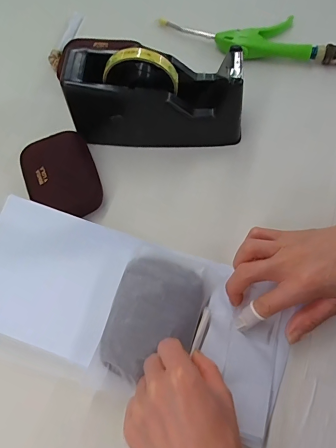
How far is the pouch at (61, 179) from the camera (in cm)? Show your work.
Endpoints: (54, 134), (81, 217)
Real span ~ 10.4 cm
Span in the image = sqrt((81 - 54)**2 + (217 - 134)**2) = 87 px
Focal length ~ 340 px
Depth = focal length * real span / span in the image = 340 * 10.4 / 87 = 40.6 cm
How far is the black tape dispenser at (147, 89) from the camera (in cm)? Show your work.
Endpoints: (61, 88), (242, 100)
Real span ~ 21.2 cm
Span in the image = sqrt((242 - 61)**2 + (100 - 88)**2) = 181 px
Depth = focal length * real span / span in the image = 340 * 21.2 / 181 = 39.8 cm
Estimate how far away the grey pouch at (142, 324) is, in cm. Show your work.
Endpoints: (172, 262), (133, 384)
Real span ~ 12.1 cm
Span in the image = sqrt((172 - 133)**2 + (384 - 262)**2) = 128 px
Depth = focal length * real span / span in the image = 340 * 12.1 / 128 = 32.1 cm
